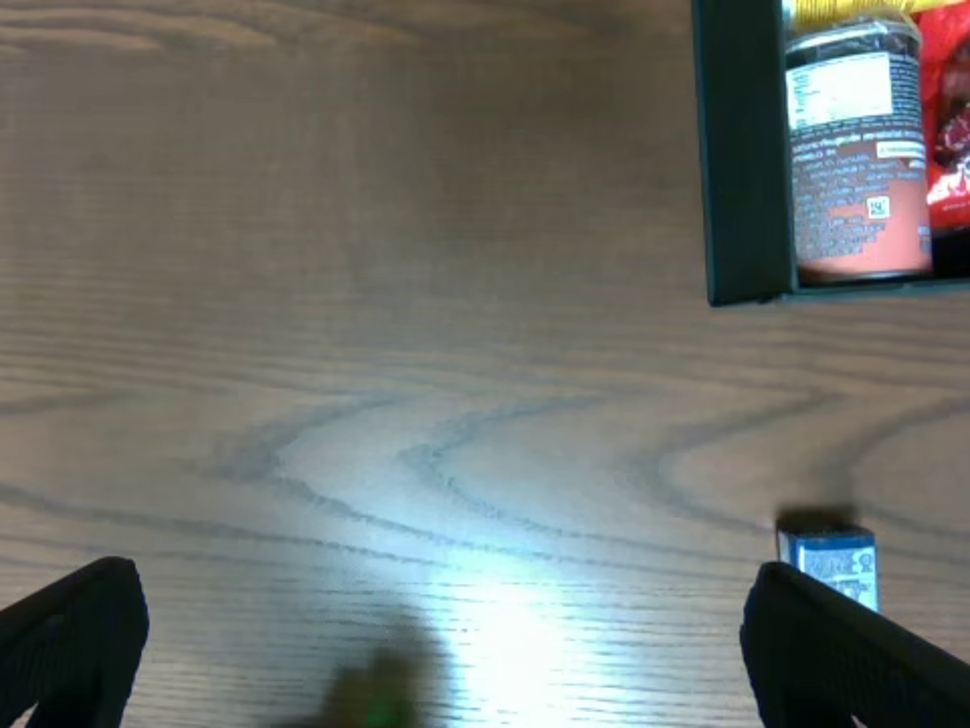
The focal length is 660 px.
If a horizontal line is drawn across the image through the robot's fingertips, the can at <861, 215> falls above it.
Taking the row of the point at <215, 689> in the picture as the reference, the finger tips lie above it.
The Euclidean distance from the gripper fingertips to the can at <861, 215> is 26 cm.
